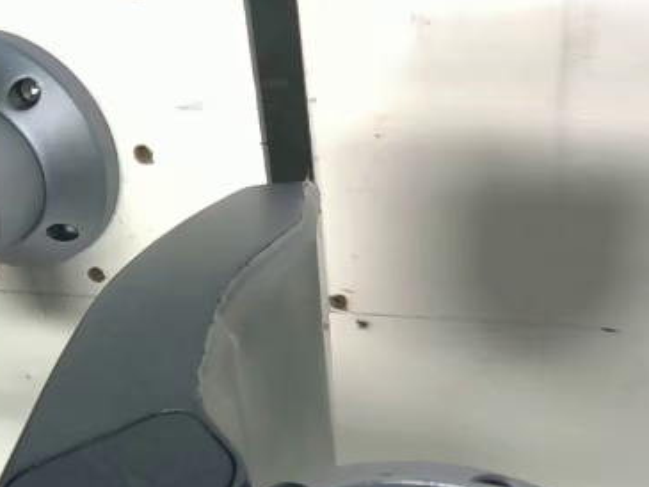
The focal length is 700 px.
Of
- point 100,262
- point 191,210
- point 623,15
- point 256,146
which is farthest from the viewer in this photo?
point 100,262

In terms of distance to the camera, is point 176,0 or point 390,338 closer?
point 176,0

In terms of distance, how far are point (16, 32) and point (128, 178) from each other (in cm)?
7.2

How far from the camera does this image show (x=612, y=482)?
320 millimetres

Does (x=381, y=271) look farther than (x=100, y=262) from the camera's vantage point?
No

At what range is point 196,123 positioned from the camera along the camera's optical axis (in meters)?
0.277

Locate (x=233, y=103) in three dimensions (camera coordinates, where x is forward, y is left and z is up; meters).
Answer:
(0.270, 0.035, 0.054)

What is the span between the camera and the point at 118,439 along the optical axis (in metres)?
0.072

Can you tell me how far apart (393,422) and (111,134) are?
0.183 meters

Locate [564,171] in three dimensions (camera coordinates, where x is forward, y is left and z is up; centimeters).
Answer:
(25.7, -8.8, 2.6)

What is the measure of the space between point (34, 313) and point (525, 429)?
243mm

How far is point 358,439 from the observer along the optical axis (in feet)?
1.111

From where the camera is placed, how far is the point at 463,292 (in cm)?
28.9

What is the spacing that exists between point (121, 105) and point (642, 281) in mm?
217

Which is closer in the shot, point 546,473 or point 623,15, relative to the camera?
point 623,15

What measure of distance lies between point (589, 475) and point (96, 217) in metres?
0.251

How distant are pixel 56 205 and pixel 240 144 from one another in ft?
0.269

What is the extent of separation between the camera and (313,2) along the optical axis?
9.69 inches

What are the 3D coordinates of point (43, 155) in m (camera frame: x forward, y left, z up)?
(0.274, 0.112, 0.035)

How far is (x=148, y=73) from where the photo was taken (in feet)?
0.888

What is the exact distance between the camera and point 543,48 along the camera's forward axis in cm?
23.8

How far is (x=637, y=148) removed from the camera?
247mm

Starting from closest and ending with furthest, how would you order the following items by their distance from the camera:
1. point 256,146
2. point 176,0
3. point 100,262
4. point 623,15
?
point 623,15 < point 176,0 < point 256,146 < point 100,262
